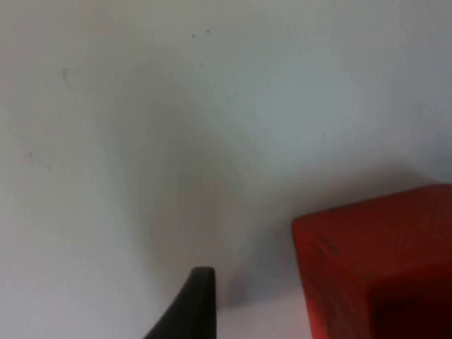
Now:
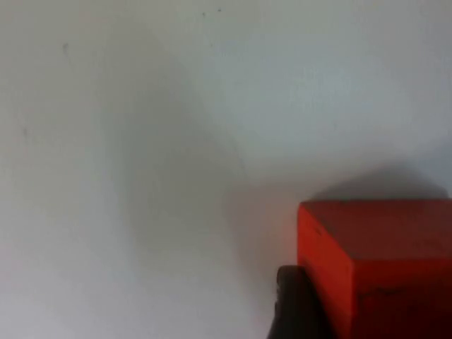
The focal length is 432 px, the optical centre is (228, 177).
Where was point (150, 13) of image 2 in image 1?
[152, 49]
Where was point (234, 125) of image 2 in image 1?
[233, 148]
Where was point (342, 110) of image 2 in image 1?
[336, 130]
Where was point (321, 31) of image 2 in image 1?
[313, 57]
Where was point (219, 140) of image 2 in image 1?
[220, 163]
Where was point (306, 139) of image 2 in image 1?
[303, 158]
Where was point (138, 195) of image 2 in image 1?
[146, 217]
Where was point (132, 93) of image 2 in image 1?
[137, 123]
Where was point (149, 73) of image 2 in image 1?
[152, 103]
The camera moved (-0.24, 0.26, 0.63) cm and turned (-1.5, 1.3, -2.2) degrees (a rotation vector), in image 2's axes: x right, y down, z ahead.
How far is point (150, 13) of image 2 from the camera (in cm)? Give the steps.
Same point in image 1: (152, 49)
Lens distortion: small
Without the rotation = (152, 49) rotated by (1.5, -1.3, 2.2) degrees = (146, 33)
Parallax in y = 33 - 13 = 20 px
Pixels from centre = 33 - 177 = -144 px
Depth = (focal length * move down - pixels from centre * move ahead) / parallax = (432 * 0.26 - (-144) * 0.63) / 20 = (112.32 - (-90.72)) / 20 = 203.04 / 20 = 10.2 cm
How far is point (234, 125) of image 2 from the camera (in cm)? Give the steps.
Same point in image 1: (233, 148)
Lens distortion: small
Without the rotation = (233, 148) rotated by (1.5, -1.3, 2.2) degrees = (225, 137)
Parallax in y = 137 - 125 = 12 px
Pixels from centre = 137 - 177 = -40 px
Depth = (focal length * move down - pixels from centre * move ahead) / parallax = (432 * 0.26 - (-40) * 0.63) / 12 = (112.32 - (-25.2)) / 12 = 137.52 / 12 = 11.5 cm
